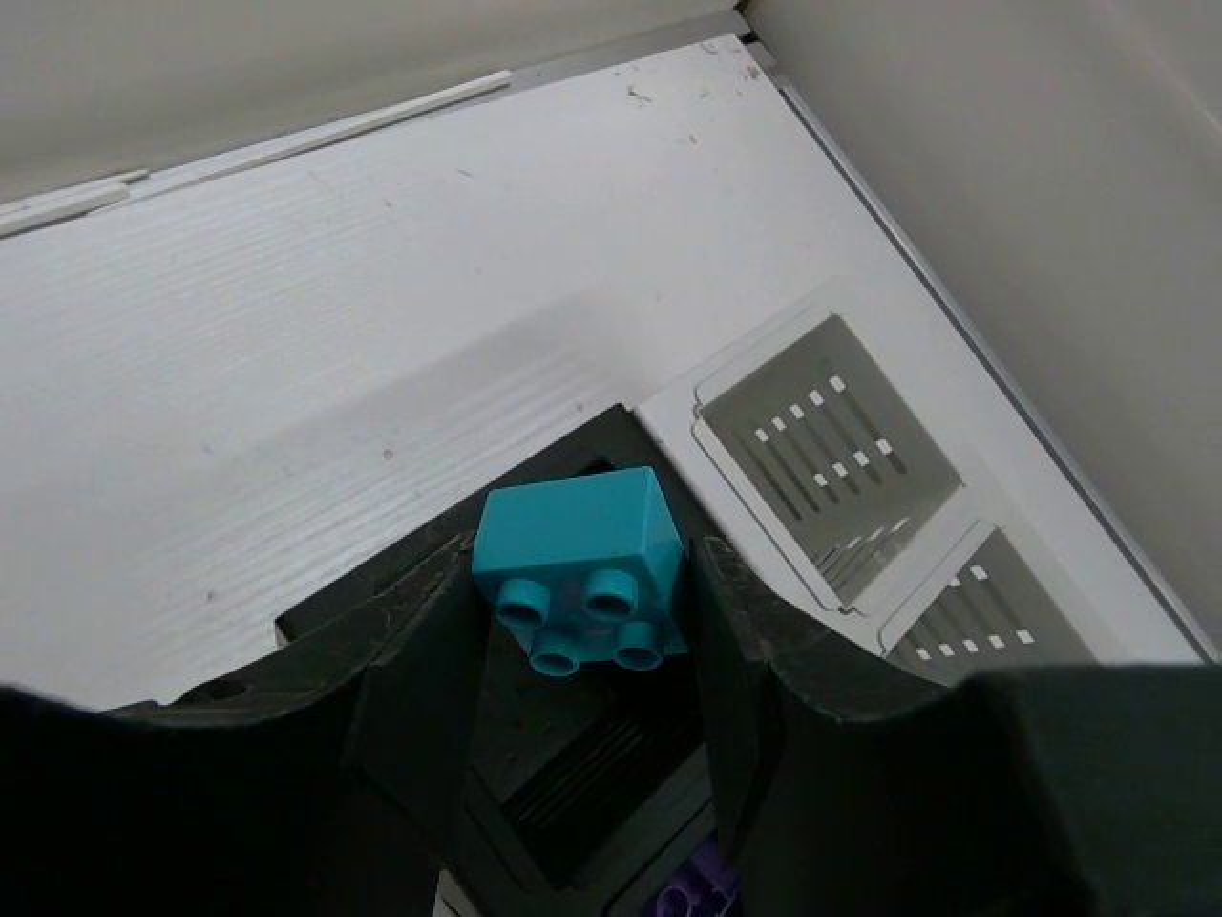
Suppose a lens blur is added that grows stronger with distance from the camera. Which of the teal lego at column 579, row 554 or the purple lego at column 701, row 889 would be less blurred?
the teal lego
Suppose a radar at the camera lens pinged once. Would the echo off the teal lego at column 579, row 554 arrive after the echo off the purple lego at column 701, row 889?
no
